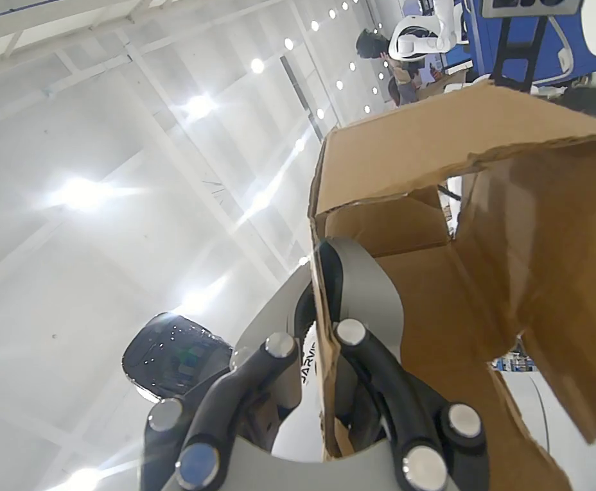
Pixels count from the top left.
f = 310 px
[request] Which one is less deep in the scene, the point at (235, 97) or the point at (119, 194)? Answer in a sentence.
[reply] Pretty sure it's the point at (119, 194).
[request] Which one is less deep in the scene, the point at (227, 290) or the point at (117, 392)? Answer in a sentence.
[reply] Pretty sure it's the point at (117, 392).
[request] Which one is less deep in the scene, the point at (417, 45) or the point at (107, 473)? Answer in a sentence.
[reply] Pretty sure it's the point at (417, 45).
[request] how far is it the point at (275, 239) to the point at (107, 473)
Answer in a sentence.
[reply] They're about 384 centimeters apart.
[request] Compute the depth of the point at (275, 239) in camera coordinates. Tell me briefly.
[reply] Maybe 528 centimeters.
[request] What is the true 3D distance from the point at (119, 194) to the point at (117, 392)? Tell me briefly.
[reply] About 235 centimeters.
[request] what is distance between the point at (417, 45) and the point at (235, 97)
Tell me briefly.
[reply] 395 centimeters
